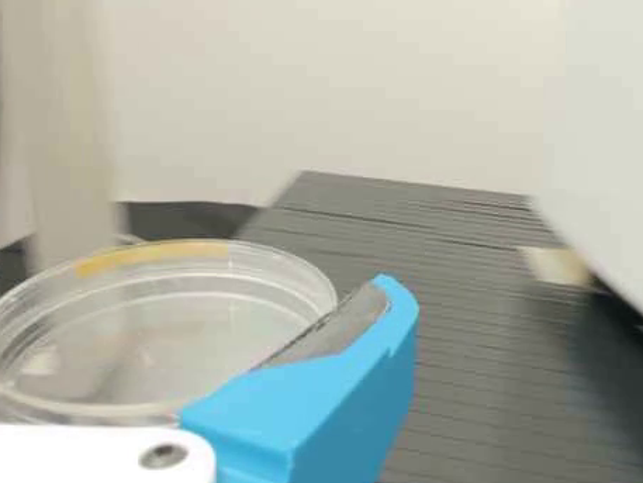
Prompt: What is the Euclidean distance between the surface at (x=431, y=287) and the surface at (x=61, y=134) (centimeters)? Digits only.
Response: 29.5

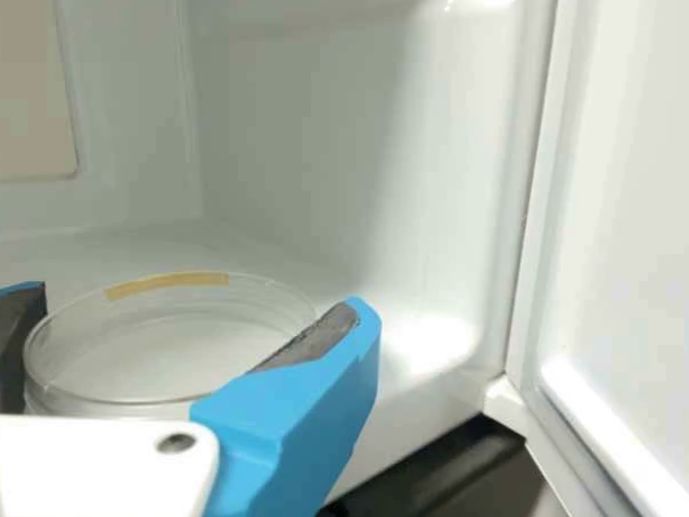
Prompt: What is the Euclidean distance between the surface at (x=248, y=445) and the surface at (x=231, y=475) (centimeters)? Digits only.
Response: 0.5

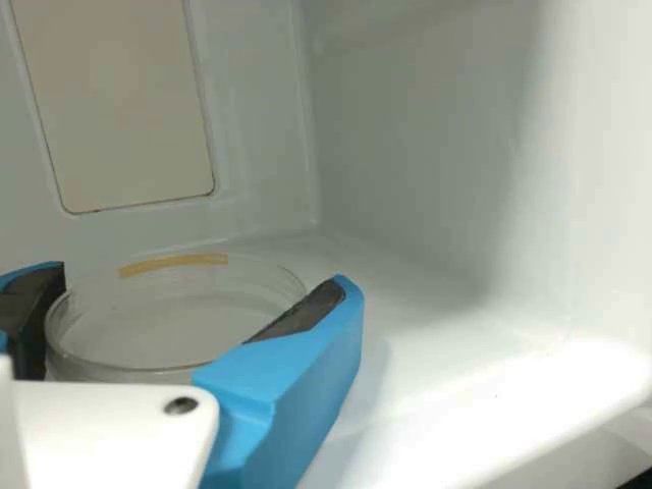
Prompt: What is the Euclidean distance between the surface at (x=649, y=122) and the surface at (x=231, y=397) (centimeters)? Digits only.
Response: 10.9

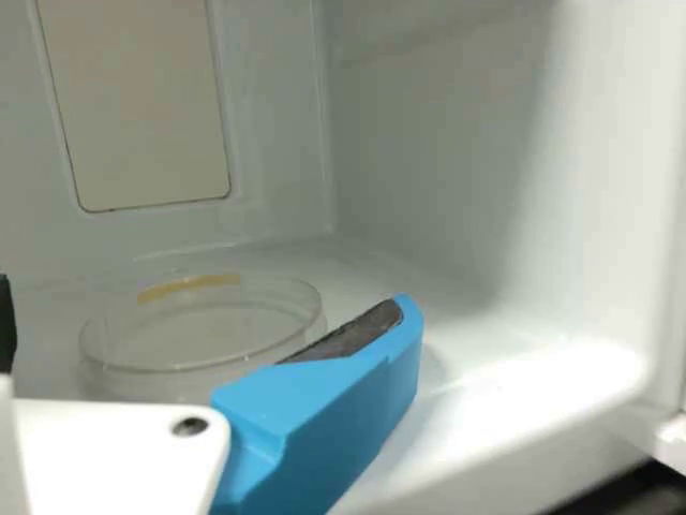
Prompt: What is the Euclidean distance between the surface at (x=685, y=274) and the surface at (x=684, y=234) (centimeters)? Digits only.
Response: 1.0

